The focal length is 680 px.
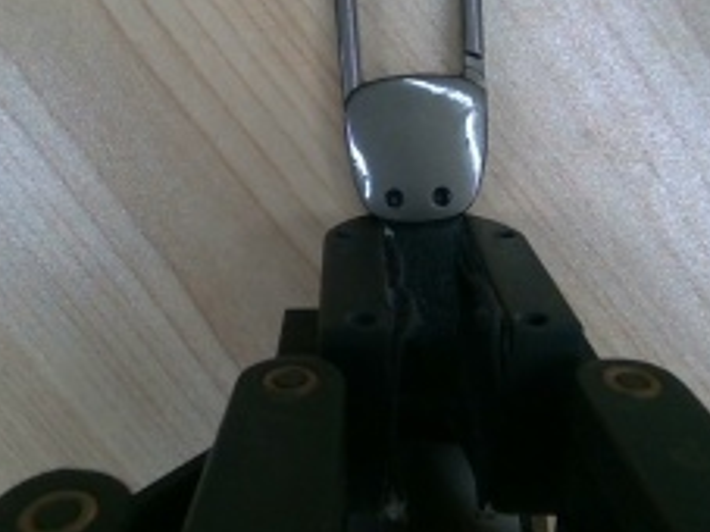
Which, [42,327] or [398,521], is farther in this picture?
[42,327]

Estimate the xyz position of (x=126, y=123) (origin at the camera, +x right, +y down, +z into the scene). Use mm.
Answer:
(-36, -23, 107)

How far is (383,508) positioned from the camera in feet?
0.270

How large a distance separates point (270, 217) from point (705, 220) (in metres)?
0.069

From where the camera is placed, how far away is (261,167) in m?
0.107

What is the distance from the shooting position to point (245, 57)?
10.4 centimetres

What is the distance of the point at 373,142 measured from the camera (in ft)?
0.276

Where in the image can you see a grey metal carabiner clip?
(411, 61)

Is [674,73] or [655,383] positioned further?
[674,73]

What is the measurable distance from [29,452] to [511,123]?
98mm

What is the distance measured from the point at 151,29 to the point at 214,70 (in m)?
0.011

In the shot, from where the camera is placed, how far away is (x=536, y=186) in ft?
0.349

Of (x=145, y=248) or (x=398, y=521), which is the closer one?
(x=398, y=521)

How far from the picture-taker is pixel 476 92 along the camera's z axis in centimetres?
8.9

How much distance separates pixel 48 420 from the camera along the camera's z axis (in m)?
0.117

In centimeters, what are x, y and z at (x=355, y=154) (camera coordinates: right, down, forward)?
(0.0, -1.4, 8.5)

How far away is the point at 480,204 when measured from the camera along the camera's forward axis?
0.320 feet

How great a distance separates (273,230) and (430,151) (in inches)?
1.37
